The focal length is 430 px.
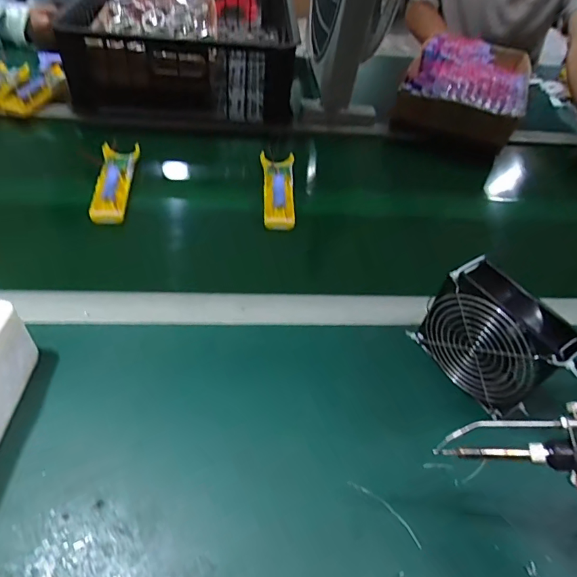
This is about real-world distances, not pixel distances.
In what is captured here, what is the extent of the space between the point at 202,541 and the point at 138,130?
2.316ft

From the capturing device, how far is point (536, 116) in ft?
3.375

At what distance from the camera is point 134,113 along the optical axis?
761 mm

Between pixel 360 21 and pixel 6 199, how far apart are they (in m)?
0.707

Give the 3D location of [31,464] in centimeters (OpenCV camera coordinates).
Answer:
(-22.2, 15.2, 37.4)

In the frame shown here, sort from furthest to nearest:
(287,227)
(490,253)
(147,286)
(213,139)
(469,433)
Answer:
(490,253) > (147,286) > (213,139) > (287,227) > (469,433)

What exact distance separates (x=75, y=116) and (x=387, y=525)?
0.778 m

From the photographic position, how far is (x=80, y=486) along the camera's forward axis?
0.367 meters

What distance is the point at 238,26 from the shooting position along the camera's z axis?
1.120m

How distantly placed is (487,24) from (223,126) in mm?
797

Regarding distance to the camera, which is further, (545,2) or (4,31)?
(545,2)

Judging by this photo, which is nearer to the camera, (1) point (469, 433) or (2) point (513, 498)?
(1) point (469, 433)

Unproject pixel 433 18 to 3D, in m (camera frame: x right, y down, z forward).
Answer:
(0.383, -0.713, 1.143)

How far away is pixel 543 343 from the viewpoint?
35.9cm

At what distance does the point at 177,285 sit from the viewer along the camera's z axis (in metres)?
0.919

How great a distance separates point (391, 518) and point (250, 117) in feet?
2.191

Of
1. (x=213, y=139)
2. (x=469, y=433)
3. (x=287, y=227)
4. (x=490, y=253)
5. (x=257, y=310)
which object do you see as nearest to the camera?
(x=469, y=433)

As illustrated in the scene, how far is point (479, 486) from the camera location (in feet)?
1.276

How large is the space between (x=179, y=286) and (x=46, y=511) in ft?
1.967

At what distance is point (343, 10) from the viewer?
0.667 m

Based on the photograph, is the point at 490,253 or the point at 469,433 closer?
the point at 469,433

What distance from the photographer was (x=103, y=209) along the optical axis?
584 millimetres

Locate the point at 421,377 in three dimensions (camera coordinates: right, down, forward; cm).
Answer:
(13.8, 9.2, 44.9)
